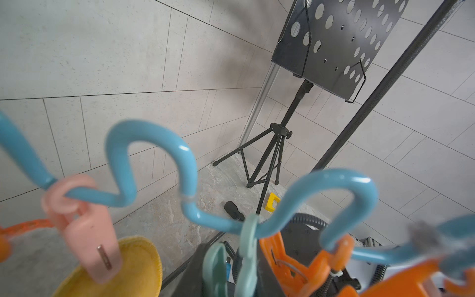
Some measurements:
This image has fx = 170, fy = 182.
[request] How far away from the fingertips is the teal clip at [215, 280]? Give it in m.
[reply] Around 0.033 m, I'd say.
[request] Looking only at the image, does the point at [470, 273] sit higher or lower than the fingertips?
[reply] The point at [470, 273] is lower in the image.
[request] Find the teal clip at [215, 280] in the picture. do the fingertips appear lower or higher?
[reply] In the picture, the fingertips appear higher than the teal clip at [215, 280].
